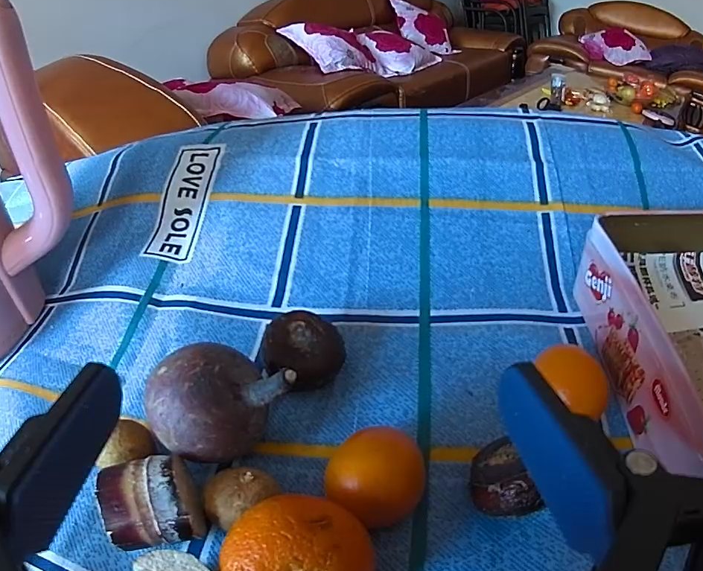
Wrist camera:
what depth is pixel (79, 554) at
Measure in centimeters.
13.0
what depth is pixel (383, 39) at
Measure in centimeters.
223.0
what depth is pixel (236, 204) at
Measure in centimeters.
28.0
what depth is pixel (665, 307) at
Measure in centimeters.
21.8
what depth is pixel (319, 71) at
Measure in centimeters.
197.6
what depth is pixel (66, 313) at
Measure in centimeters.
24.5
